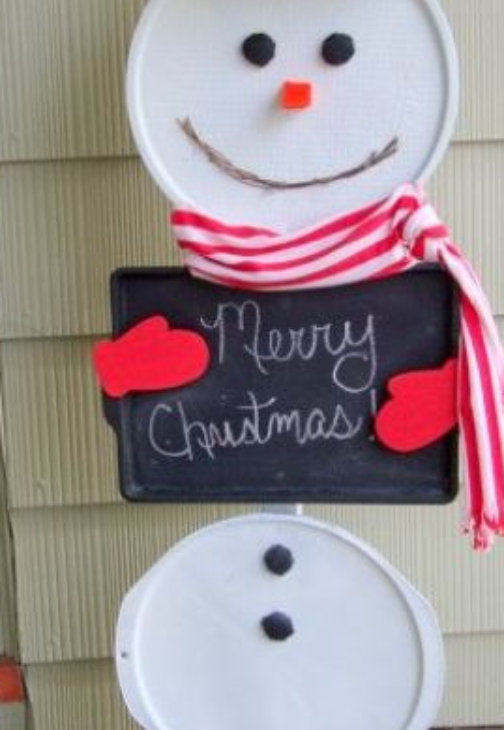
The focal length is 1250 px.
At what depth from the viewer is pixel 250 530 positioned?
1.74m

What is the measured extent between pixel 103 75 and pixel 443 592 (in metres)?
0.99

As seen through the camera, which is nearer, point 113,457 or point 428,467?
point 428,467

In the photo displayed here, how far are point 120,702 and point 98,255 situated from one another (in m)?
0.75

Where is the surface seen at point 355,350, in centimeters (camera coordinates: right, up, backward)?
(14, 2, -167)

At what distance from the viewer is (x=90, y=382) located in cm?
198

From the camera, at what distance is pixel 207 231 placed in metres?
1.62

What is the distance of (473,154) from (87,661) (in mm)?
1031

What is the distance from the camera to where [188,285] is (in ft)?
5.48

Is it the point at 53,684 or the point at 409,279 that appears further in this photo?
the point at 53,684

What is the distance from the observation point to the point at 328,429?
1.68 metres

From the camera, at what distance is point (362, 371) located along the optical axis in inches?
65.9

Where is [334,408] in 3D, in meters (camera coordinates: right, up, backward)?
(0.11, -0.06, -1.68)

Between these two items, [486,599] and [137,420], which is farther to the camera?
[486,599]

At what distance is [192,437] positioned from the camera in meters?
1.69

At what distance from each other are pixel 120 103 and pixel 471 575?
944 mm

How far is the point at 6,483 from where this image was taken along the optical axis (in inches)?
79.7

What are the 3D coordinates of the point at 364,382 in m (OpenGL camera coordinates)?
(0.15, -0.02, -1.68)

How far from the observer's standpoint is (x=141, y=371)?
1667 millimetres

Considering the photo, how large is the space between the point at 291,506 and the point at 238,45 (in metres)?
0.63

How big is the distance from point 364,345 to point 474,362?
15 centimetres
